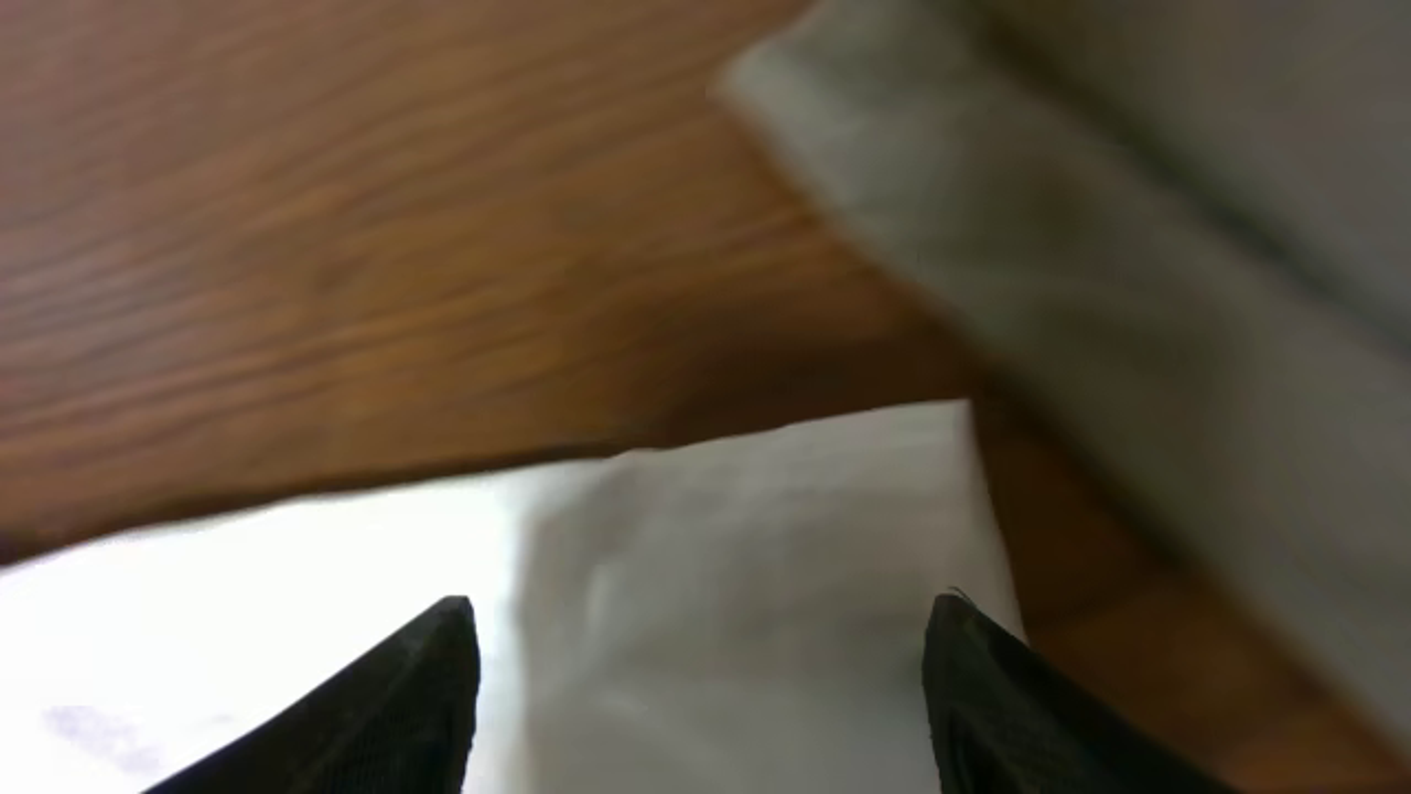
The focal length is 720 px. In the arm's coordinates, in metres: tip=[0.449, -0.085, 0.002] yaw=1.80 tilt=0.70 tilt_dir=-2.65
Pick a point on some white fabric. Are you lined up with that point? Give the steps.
White fabric: pixel (702, 581)
Where the gripper would land if it went straight down: (714, 647)
Offset right in the picture ≈ -0.002 m
Offset up in the picture ≈ 0.009 m
Picture right, in the arm's axes = (cos(yaw), sin(yaw)) = (cos(1.80), sin(1.80)) = (-0.227, 0.974)
Picture up, in the arm's axes = (-sin(yaw), cos(yaw)) = (-0.974, -0.227)
Move = offset right × picture right + offset up × picture up = -0.002 × (-0.227, 0.974) + 0.009 × (-0.974, -0.227) = (-0.008, -0.004) m
New position = tip + move = (0.449, -0.085) + (-0.008, -0.004) = (0.441, -0.089) m
Distance to move = √((-0.008)² + (-0.004)²) = 0.009 m
Lined up (within 0.02 m)? 0.009 < 0.02, so yes
